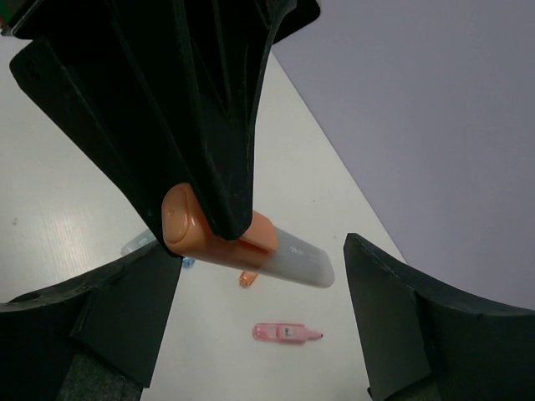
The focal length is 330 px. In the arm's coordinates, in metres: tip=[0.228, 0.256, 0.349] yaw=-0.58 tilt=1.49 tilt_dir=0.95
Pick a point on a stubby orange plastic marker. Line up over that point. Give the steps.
Stubby orange plastic marker: at (268, 251)
Going straight down, the gripper lands at: (261, 240)
Error right in the image ≈ -0.003 m
Error up in the image ≈ -0.013 m
Image right, in the arm's axes = (cos(yaw), sin(yaw)) = (cos(-0.58), sin(-0.58)) = (0.836, -0.548)
Image up, in the arm's axes = (-sin(yaw), cos(yaw)) = (0.548, 0.836)
Move = error right · image right + error up · image up = -0.003 · (0.836, -0.548) + (-0.013) · (0.548, 0.836) = (-0.010, -0.009) m
Goal = tip + move = (0.228, 0.256) + (-0.010, -0.009) = (0.218, 0.247) m
Distance to move = √((-0.010)² + (-0.009)²) = 0.013 m
Already lined up (within 0.02 m)? 0.013 < 0.02, so yes
